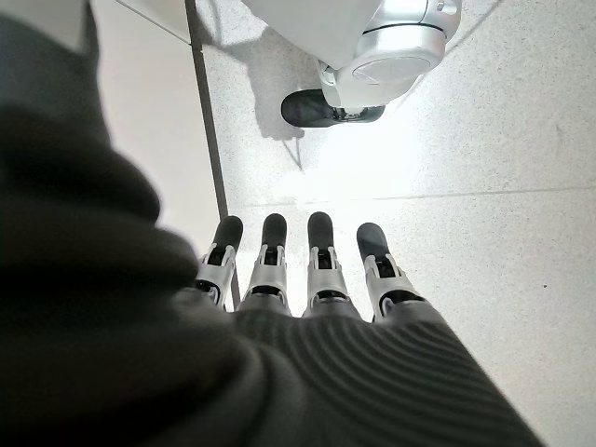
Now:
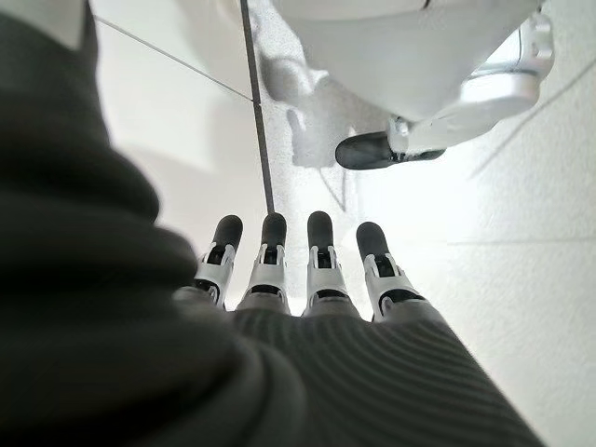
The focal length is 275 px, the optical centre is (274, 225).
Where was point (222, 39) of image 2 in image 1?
out of view
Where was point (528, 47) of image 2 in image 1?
[434, 2]
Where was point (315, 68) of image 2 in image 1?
[259, 14]
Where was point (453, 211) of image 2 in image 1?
[388, 169]
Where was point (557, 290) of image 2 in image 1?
[469, 238]
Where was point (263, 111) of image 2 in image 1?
[205, 59]
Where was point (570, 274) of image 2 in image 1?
[481, 224]
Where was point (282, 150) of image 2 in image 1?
[227, 104]
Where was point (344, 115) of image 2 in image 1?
[289, 69]
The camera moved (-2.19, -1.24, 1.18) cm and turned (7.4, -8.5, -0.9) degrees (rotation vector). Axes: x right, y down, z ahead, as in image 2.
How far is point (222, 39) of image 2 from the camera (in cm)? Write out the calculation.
In image 1: out of view, so can't triangulate
Depth ≈ 39.1 cm
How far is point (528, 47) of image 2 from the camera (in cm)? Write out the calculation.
In image 1: (434, 2)
Lens distortion: too large to triangulate
Depth ≈ 17.2 cm
